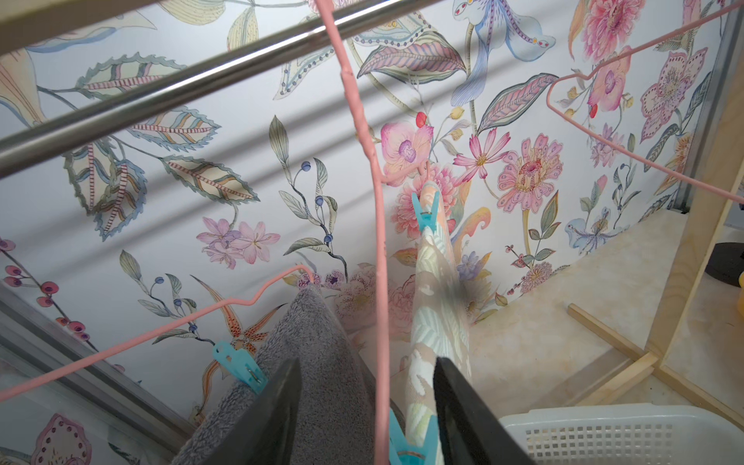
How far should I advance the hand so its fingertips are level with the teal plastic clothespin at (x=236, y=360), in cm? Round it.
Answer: 7 cm
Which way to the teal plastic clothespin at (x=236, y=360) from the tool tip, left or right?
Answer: left
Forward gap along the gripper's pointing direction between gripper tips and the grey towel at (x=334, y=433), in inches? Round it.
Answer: 4 in
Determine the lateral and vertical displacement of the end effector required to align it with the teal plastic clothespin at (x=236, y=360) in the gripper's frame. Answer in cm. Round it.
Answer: 10 cm left and 8 cm down
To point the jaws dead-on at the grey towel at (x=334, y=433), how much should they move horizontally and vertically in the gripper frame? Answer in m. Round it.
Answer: 0.04 m left and 0.23 m down
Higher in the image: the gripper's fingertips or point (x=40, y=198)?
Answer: point (x=40, y=198)
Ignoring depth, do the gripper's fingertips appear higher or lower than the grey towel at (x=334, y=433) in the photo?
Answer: higher
